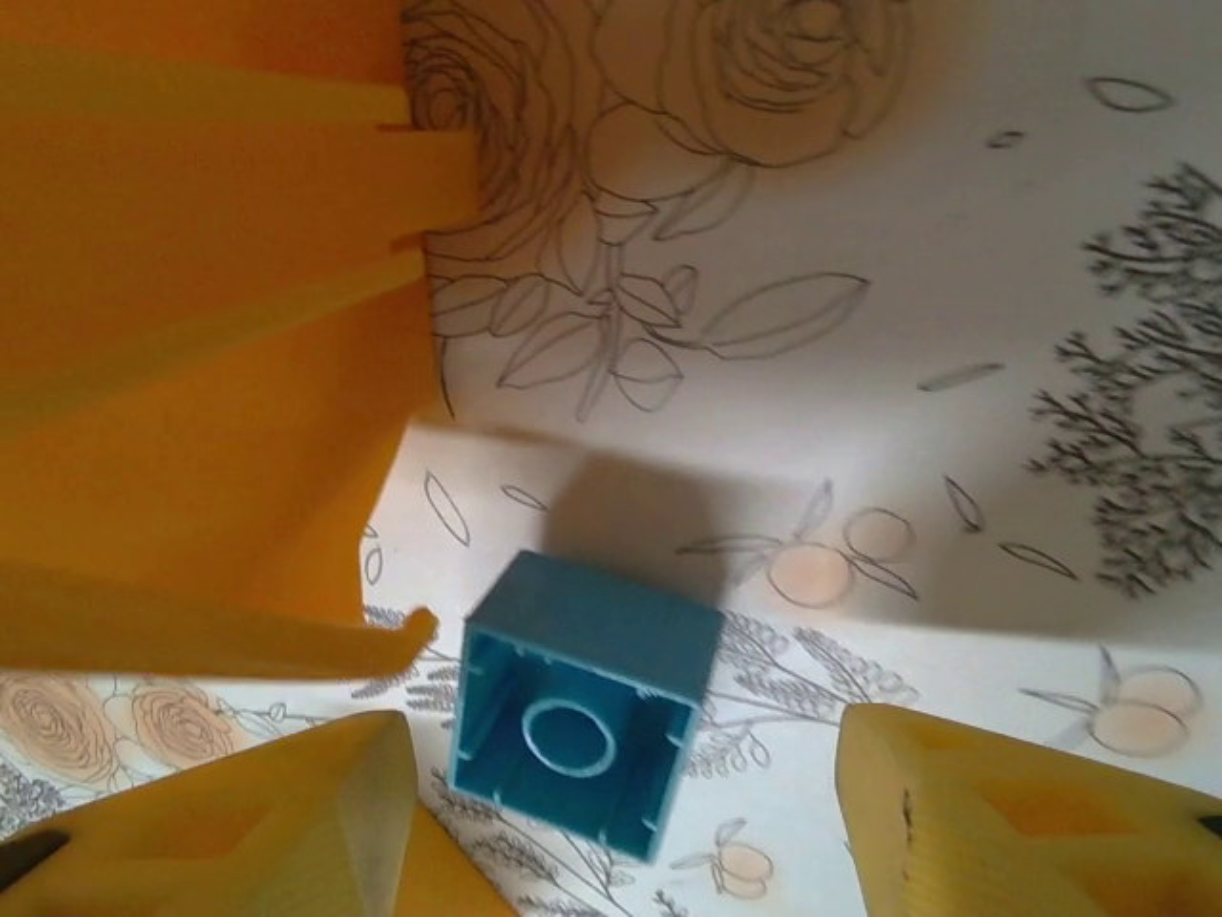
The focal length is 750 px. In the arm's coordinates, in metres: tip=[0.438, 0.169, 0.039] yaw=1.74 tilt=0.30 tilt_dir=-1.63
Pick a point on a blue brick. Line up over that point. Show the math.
Blue brick: pixel (587, 663)
Going straight down, the gripper lands at: (636, 716)
Gap right in the picture ≈ -0.005 m
Gap up in the picture ≈ 0.010 m
Picture right, in the arm's axes = (cos(yaw), sin(yaw)) = (cos(1.74), sin(1.74)) = (-0.168, 0.986)
Picture up, in the arm's axes = (-sin(yaw), cos(yaw)) = (-0.986, -0.168)
Move = gap right × picture right + gap up × picture up = -0.005 × (-0.168, 0.986) + 0.010 × (-0.986, -0.168) = (-0.009, -0.007) m
Target = tip + move = (0.438, 0.169) + (-0.009, -0.007) = (0.429, 0.162) m
Distance to move = √((-0.009)² + (-0.007)²) = 0.011 m
Lined up already (within 0.02 m)? 0.011 < 0.02, so yes
